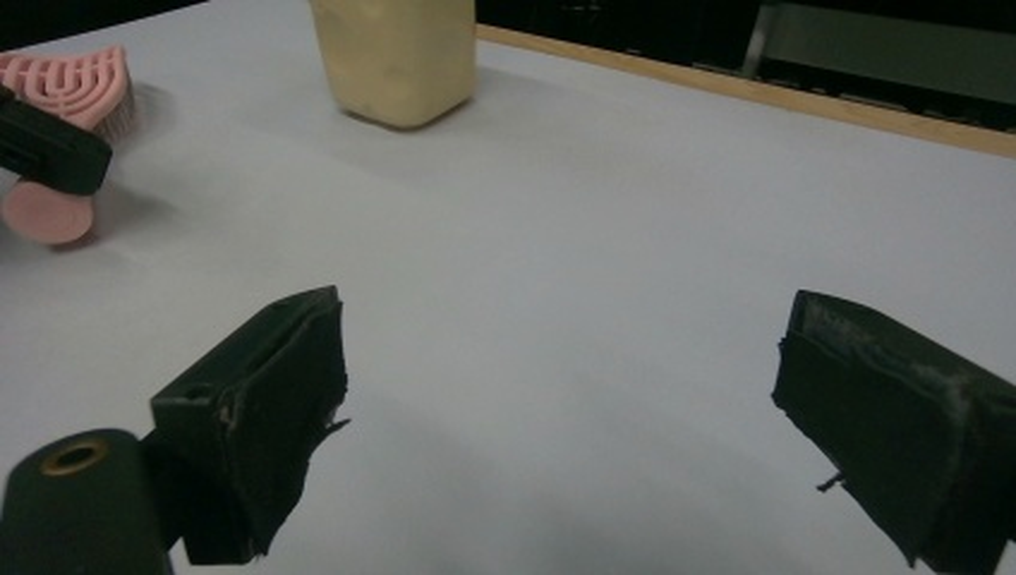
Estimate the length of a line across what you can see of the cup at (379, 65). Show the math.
Physical size ~ 9.8 cm
Endpoints: (324, 65), (475, 65)
Apparent size = 475 - 324 = 151 px
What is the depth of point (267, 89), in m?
0.395
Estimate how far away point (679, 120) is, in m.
0.358
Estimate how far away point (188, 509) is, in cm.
6.2
